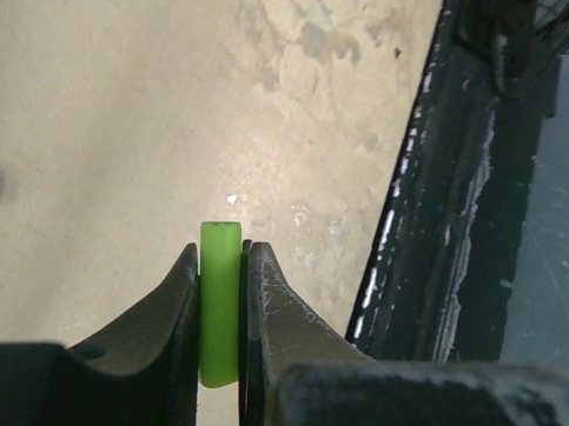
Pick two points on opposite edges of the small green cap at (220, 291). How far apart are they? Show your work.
Actual size ≈ 4.1 cm
Edge pixels: (219, 386), (221, 221)
Size in pixels = √((221 - 219)² + (386 - 221)²) = 165 px
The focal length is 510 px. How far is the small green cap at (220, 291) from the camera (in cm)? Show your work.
Distance = focal length · actual size / size in pixels = 510 · 4.1 / 165 = 12.7 cm
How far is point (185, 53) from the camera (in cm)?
29.3
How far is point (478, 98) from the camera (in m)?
0.381
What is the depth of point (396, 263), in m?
0.321
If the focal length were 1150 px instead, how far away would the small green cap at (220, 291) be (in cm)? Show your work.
Distance = focal length · actual size / size in pixels = 1150 · 4.1 / 165 = 28.6 cm
